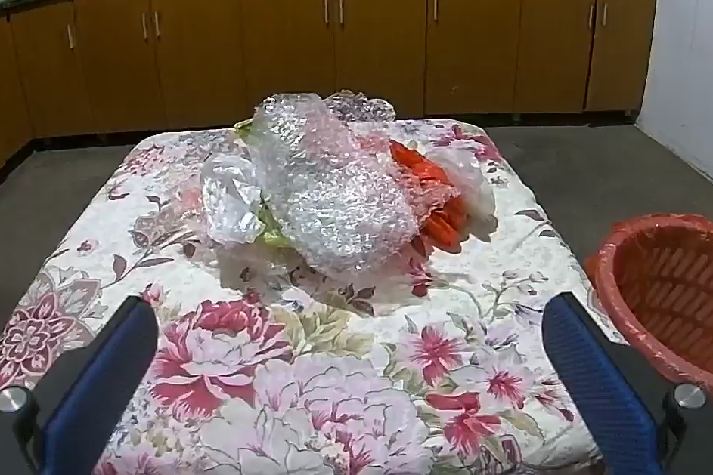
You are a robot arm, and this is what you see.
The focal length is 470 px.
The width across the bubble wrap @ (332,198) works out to ten centimetres.
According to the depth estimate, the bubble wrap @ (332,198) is forty centimetres from the camera.
